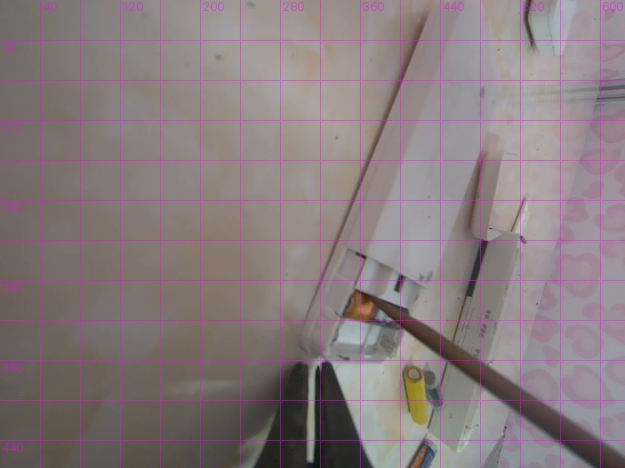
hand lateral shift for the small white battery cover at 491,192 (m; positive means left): -0.113
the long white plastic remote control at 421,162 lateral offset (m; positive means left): -0.038
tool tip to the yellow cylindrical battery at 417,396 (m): 0.103
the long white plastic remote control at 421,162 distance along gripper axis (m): 0.030
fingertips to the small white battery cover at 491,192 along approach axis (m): 0.099
